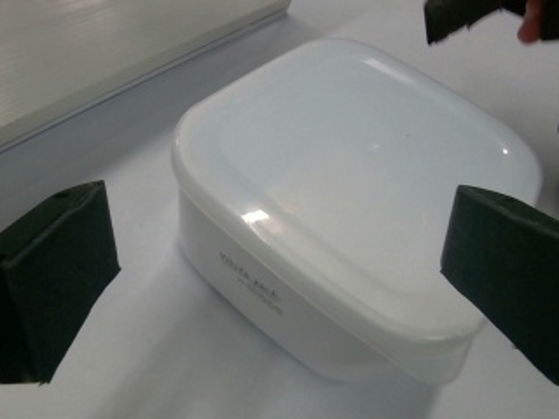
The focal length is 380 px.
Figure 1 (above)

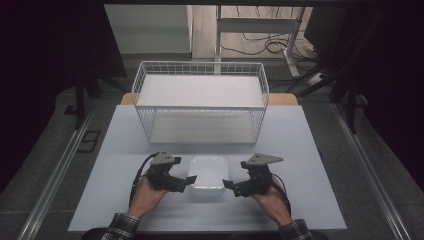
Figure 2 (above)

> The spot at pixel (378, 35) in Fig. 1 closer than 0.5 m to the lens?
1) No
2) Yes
2
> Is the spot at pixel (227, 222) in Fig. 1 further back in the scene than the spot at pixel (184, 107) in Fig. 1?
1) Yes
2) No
2
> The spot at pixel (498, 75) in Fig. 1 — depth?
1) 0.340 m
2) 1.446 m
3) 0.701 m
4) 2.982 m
1
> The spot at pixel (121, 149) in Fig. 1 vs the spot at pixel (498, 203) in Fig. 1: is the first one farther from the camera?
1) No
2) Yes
2
